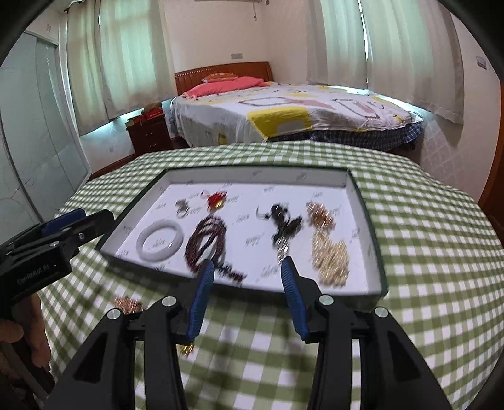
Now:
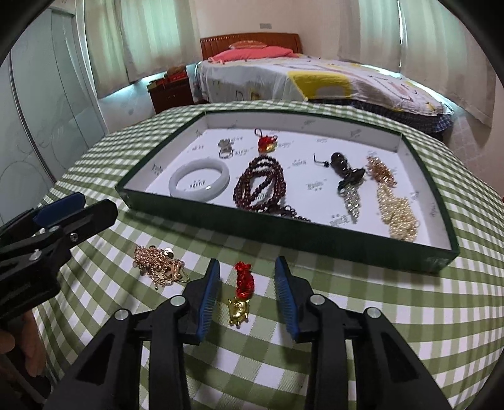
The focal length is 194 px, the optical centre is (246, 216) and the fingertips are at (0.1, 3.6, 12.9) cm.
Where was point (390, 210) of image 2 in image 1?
[320, 257]
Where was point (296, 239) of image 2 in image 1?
[229, 291]
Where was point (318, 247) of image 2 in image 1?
[249, 296]
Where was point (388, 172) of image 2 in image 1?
[325, 216]
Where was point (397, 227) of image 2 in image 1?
[325, 273]
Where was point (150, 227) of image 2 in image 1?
[124, 280]
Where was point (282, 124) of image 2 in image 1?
[233, 177]
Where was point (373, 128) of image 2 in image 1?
[320, 169]
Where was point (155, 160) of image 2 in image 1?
[125, 220]
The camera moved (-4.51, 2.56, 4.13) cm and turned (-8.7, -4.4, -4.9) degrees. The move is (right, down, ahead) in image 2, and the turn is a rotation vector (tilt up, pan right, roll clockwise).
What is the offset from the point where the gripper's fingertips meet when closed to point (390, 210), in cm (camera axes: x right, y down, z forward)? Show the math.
In image 1: (320, 257)
Lens distortion: too large to triangulate
Depth by eye ≈ 14.2 cm
Right of the camera ≈ 13.3 cm
Down from the camera ≈ -0.6 cm
From the fingertips = (right, down, depth) - fingertips = (13.3, -0.6, 14.2) - (0.1, 3.6, 12.9) = (13.2, -4.2, 1.3) cm
Is that point where the fingertips would close? no
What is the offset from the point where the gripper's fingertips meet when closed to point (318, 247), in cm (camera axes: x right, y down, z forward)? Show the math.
In image 1: (249, 296)
Lens distortion: too large to triangulate
Depth by eye ≈ 12.8 cm
Right of the camera ≈ 5.1 cm
Down from the camera ≈ 2.1 cm
From the fingertips = (right, down, depth) - fingertips = (5.1, 2.1, 12.8) - (0.1, 3.6, 12.9) = (5.0, -1.5, -0.1) cm
Is that point where the fingertips would close? maybe
